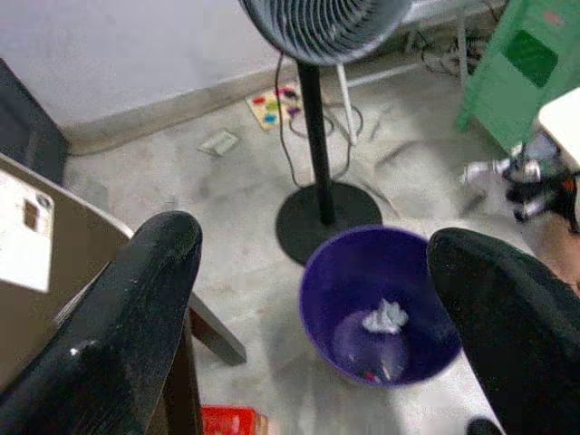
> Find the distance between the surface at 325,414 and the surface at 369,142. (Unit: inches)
29.9 inches
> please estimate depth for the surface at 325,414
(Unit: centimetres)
75.9 centimetres
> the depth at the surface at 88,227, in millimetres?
335 millimetres
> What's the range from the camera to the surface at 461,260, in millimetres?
87 millimetres
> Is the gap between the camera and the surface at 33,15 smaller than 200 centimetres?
Yes
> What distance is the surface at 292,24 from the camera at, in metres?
0.461 metres
